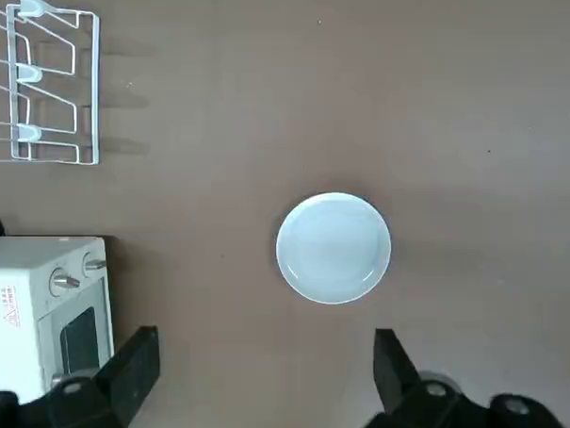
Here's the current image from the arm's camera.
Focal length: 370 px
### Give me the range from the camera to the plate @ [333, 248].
59.9 cm.

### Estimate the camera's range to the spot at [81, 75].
57.0 cm.

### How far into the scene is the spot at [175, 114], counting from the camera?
57.9 cm.

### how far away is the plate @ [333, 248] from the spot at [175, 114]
33.2 cm.

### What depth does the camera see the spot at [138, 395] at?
12.3 cm.

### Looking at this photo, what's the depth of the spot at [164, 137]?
58.5 cm.

